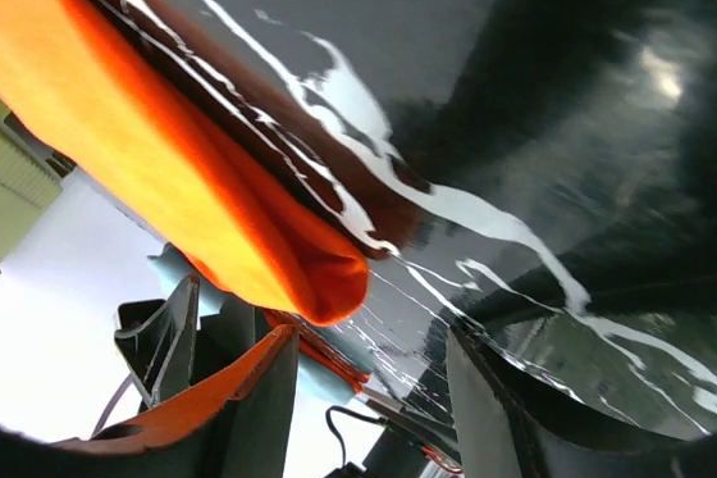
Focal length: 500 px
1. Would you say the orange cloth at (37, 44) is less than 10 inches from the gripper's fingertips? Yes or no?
yes
